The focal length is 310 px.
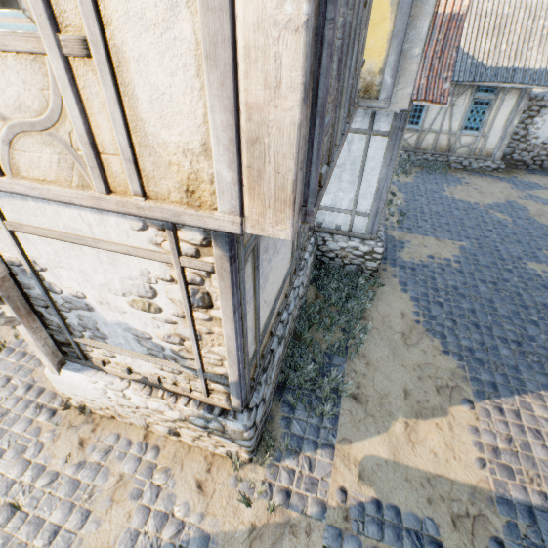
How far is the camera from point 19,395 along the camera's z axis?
5.45 m

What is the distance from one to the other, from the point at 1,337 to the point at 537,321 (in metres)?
11.5

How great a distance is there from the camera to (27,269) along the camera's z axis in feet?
11.8

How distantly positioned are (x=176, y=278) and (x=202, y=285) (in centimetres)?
28

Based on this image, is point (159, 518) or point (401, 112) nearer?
point (159, 518)

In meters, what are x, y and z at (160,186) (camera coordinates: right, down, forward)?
(-0.78, -0.61, 2.16)

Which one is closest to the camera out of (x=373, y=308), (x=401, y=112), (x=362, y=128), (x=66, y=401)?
(x=66, y=401)

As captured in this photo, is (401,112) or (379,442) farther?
(401,112)

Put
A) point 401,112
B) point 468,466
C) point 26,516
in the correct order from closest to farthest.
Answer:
1. point 26,516
2. point 468,466
3. point 401,112

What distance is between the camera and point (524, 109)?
12.9m

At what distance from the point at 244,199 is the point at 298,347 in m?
4.68

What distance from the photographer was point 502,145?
1367 cm

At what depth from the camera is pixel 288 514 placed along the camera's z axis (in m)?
4.23

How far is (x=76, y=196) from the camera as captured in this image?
239cm

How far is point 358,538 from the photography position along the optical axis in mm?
4051

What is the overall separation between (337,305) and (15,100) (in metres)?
6.30

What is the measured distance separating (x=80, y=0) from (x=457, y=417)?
6728mm

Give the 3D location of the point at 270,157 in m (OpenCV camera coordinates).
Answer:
(-0.02, -0.68, 1.82)

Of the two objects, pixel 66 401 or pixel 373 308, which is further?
pixel 373 308

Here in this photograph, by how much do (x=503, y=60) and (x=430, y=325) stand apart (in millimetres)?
12129

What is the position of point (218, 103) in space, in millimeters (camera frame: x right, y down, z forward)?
(-300, -922, 1678)

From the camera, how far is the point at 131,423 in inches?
199

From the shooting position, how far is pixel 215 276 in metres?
2.85
